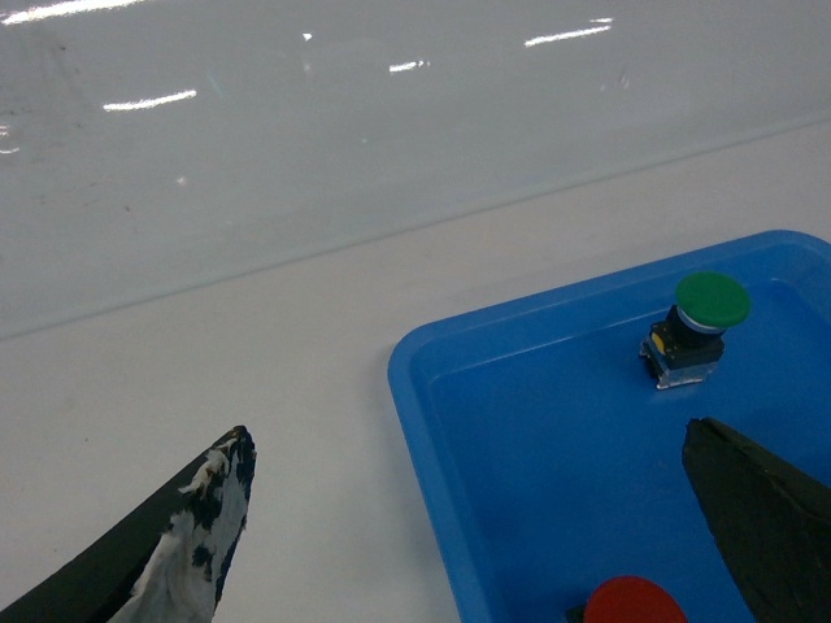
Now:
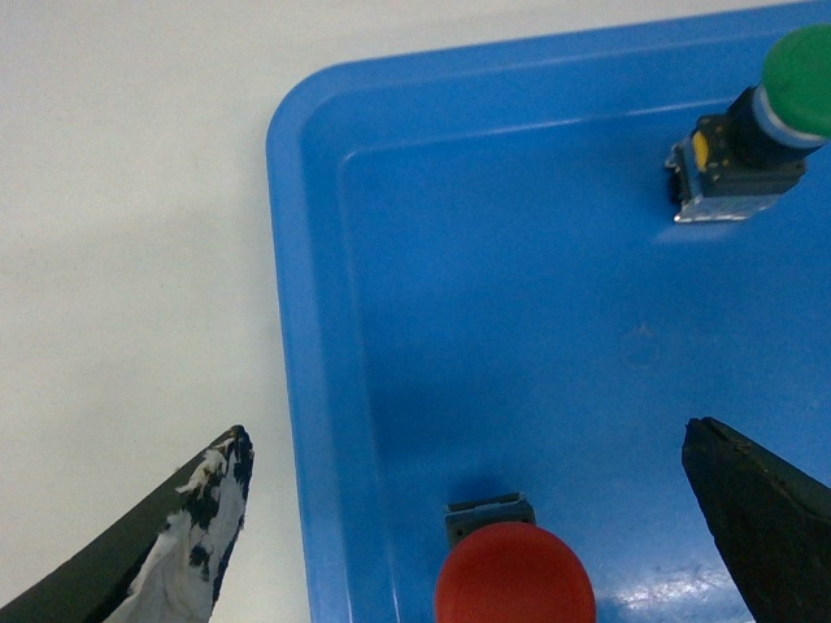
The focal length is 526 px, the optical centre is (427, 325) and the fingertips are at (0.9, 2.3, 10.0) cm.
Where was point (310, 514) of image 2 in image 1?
out of view
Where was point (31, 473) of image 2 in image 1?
out of view
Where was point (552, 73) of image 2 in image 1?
[554, 311]
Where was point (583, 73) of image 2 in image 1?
[573, 308]
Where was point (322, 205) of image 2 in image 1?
[428, 410]
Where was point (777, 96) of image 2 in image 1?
[689, 310]
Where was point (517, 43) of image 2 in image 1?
[529, 298]
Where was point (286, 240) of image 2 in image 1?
[411, 429]
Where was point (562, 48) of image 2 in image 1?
[556, 297]
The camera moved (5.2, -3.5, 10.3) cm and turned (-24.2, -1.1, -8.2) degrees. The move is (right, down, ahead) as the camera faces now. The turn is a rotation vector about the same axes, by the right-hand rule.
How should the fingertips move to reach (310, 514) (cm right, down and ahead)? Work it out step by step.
Same point in image 1: out of view, so can't triangulate
Depth: about 17.6 cm
Right of the camera = (x - centre x) * depth / focal length = (310 - 427) * 17.6 / 526 = -3.9 cm
Down from the camera = (y - centre y) * depth / focal length = (514 - 325) * 17.6 / 526 = 6.3 cm
Offset = (right, down, depth) - fingertips = (-3.9, 6.3, 17.6) - (0.9, 2.3, 10.0) = (-4.8, 4.0, 7.6) cm
If I closed now, would that point be between the fingertips? no
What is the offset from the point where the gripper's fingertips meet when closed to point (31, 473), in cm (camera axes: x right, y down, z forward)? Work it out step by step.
Same point in image 1: out of view, so can't triangulate
Depth: about 21.1 cm
Right of the camera = (x - centre x) * depth / focal length = (31 - 427) * 21.1 / 526 = -15.9 cm
Down from the camera = (y - centre y) * depth / focal length = (473 - 325) * 21.1 / 526 = 5.9 cm
Offset = (right, down, depth) - fingertips = (-15.9, 5.9, 21.1) - (0.9, 2.3, 10.0) = (-16.8, 3.6, 11.1) cm
If I closed now, would that point be between the fingertips? no
